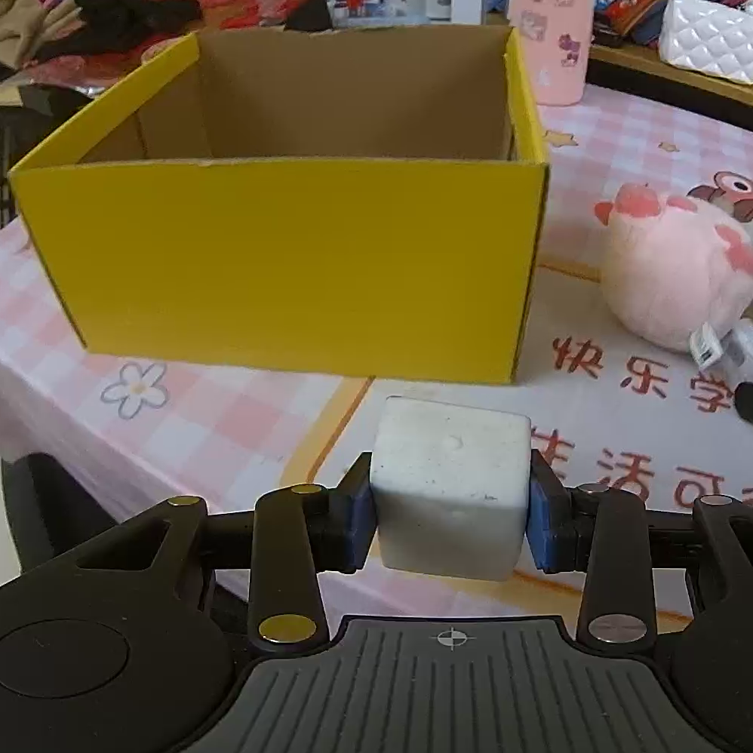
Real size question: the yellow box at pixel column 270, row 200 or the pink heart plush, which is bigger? yellow box
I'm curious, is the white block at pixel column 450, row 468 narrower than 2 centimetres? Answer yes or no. No.
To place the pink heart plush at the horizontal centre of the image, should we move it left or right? left
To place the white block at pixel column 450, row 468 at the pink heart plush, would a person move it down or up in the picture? up
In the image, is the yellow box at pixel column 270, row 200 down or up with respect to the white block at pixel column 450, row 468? up
